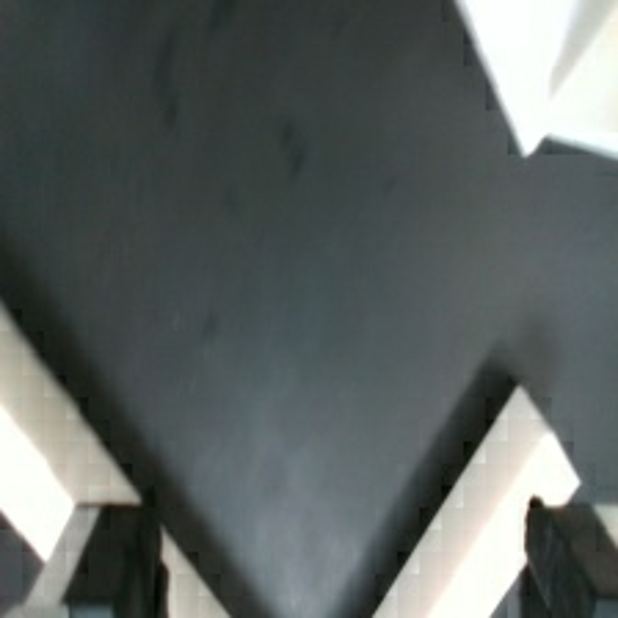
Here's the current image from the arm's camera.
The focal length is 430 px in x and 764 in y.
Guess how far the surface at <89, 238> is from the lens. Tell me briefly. I'd say 7.7 inches.
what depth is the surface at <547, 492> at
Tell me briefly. It's about 7.5 inches away.
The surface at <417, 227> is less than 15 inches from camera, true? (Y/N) Y
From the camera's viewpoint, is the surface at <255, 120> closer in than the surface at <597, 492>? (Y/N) Y
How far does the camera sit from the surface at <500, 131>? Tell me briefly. I'd estimate 7.7 inches.
